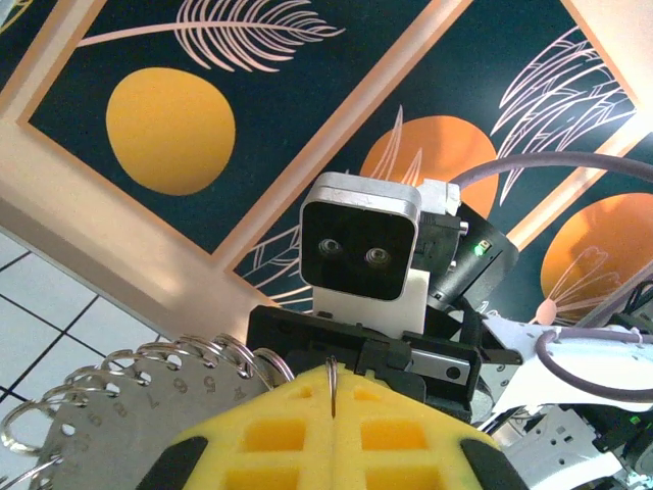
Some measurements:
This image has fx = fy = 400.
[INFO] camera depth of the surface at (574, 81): 59.2 centimetres
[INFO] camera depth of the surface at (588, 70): 58.8 centimetres
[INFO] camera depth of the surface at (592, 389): 30.6 centimetres
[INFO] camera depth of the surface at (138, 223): 61.3 centimetres
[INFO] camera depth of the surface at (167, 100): 55.7 centimetres
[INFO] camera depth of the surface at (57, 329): 46.7 centimetres
